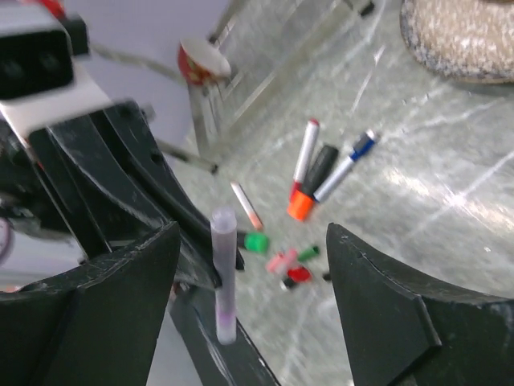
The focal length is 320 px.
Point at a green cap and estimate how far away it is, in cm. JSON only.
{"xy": [255, 241], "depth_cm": 46.3}
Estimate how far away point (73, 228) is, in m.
0.187
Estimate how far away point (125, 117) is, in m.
0.187
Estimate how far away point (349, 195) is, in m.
0.378
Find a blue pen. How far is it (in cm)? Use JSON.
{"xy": [366, 141], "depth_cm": 36.8}
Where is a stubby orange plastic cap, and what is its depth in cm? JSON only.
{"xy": [300, 207], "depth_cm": 41.5}
